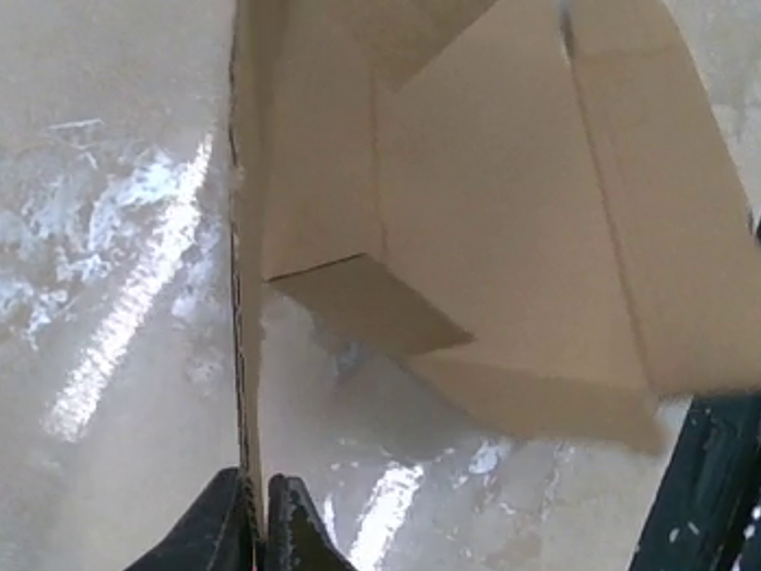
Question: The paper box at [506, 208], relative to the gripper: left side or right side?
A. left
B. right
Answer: B

